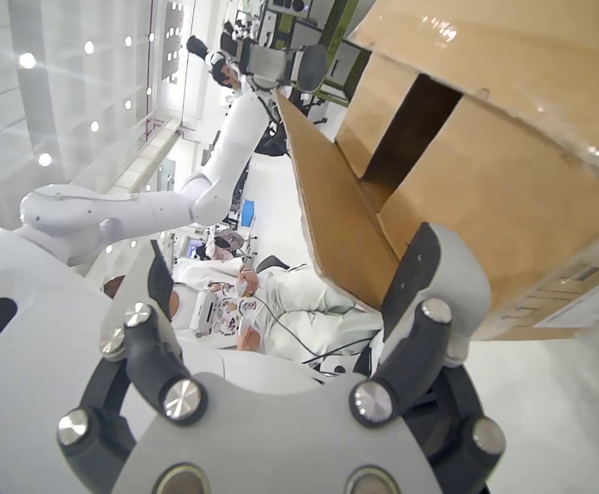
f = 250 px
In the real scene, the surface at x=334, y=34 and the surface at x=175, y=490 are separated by 1.795 metres, point to point.
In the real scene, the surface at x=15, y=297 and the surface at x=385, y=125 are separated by 0.422 metres, point to point.
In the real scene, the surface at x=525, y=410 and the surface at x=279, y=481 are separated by 0.314 metres, point to point.
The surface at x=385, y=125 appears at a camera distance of 0.247 metres.
